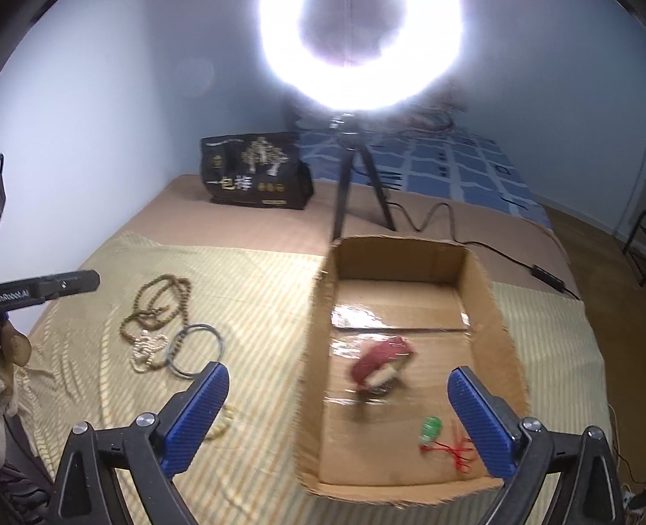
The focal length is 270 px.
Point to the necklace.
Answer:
(158, 306)

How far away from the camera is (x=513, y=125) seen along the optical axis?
3.647ft

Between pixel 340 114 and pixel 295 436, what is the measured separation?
0.379m

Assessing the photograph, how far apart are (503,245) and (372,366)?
0.367m

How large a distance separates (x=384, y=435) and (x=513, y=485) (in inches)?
7.31

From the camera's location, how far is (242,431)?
0.205 meters

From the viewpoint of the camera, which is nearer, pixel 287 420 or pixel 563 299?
pixel 287 420

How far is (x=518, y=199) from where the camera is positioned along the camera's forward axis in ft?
1.900

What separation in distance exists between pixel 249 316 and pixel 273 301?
0.119 feet

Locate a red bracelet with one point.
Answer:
(384,361)

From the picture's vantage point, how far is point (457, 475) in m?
0.151

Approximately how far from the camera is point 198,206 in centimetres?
56.3

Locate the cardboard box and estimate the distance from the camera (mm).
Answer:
[485,289], 246 mm

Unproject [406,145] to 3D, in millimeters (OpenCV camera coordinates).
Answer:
(306, -445, 904)

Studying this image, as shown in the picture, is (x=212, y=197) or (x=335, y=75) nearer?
(x=335, y=75)

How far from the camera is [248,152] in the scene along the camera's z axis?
473mm

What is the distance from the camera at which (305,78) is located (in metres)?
0.309

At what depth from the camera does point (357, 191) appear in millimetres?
561

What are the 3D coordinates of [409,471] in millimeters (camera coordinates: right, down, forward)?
(70, 171, 163)

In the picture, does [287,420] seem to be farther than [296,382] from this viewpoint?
No
